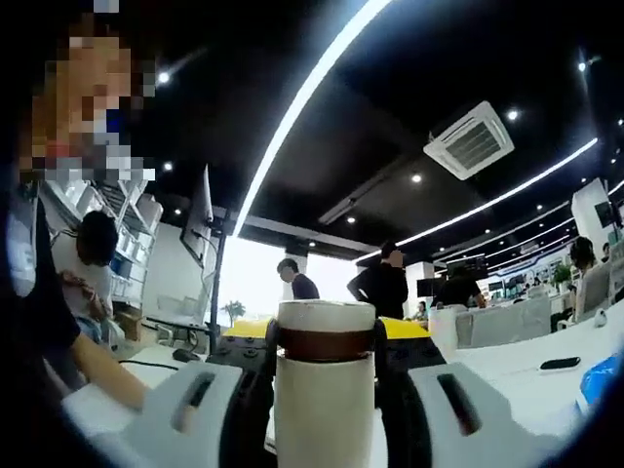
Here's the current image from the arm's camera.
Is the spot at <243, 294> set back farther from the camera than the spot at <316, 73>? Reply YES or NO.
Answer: YES.
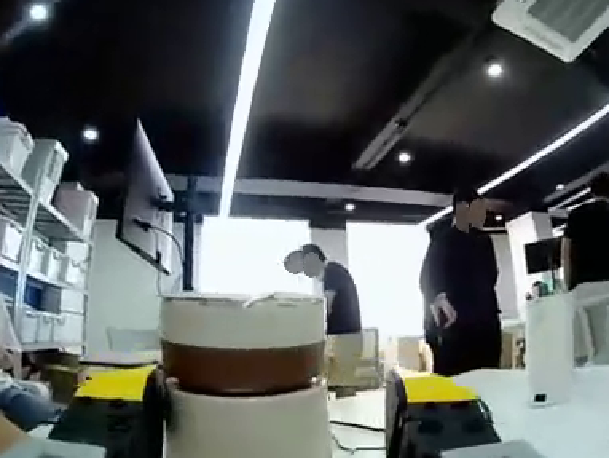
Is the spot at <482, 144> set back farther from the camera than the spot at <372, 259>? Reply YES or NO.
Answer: NO.
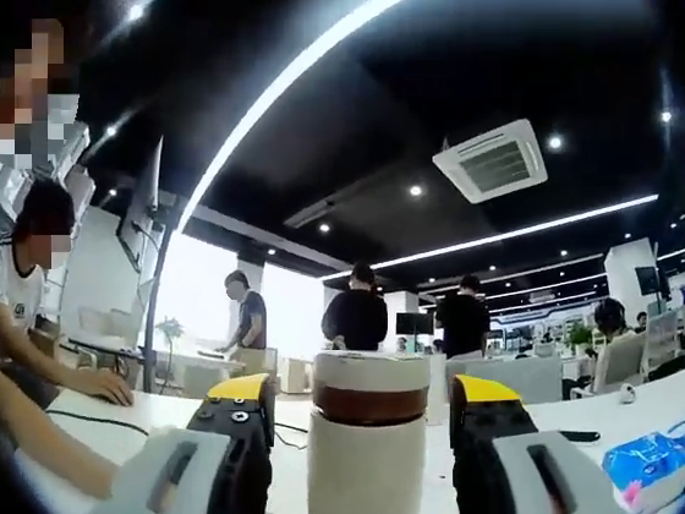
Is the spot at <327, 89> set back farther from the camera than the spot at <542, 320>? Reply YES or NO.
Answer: NO.
